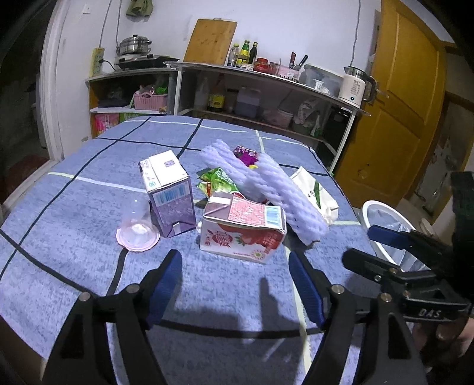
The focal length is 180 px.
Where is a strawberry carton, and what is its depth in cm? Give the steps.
Location: (239, 227)
Opposite edges: (203, 218), (283, 238)
Size in pixels = sqrt((283 - 203)^2 + (238 - 218)^2) = 82 px
Physical size: about 7.0 cm
Depth = focal length * physical size / size in pixels = 180 * 7.0 / 82 = 15.4 cm
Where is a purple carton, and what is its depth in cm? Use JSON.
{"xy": [166, 181], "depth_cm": 13.9}
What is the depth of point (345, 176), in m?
1.145
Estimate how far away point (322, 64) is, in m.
0.948
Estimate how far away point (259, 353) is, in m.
0.104
